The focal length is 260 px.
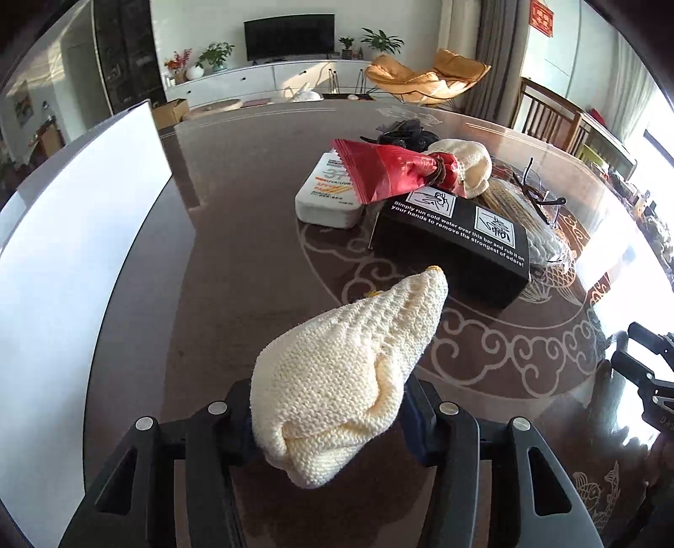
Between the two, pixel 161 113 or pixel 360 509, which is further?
pixel 161 113

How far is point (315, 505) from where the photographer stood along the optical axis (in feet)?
0.29

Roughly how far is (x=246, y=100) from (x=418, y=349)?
2.86 meters

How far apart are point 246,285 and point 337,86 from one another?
8.812 feet

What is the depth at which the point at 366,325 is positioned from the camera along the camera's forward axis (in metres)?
0.09

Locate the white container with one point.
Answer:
(72,236)

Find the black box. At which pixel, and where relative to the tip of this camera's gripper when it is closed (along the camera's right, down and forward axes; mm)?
(455,240), offset (73, -63, 5)

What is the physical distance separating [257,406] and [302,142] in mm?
297

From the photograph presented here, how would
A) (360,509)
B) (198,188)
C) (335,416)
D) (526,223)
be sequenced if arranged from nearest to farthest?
(335,416) → (360,509) → (526,223) → (198,188)

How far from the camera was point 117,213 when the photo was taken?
0.506 feet

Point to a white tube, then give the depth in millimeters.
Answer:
(324, 198), 179 millimeters

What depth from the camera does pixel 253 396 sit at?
2.92 inches

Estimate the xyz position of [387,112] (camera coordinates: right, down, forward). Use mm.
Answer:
(100, -308, 364)

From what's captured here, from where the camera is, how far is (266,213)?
0.20m

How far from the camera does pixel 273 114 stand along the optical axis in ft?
1.15

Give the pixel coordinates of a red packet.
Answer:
(388, 173)

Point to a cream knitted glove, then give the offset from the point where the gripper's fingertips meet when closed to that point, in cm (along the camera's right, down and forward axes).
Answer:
(346, 380), offset (0.5, -0.8, -5.7)

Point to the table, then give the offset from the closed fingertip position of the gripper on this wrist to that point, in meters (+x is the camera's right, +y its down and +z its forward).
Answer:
[236, 270], offset (-0.062, -0.048, 0.035)

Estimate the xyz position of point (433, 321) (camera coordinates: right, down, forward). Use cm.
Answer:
(4.3, 1.3, 10.1)

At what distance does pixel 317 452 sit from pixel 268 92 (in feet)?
9.32

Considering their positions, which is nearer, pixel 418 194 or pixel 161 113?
pixel 418 194

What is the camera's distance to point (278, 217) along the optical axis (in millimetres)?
195

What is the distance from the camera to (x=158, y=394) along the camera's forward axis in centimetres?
11.6
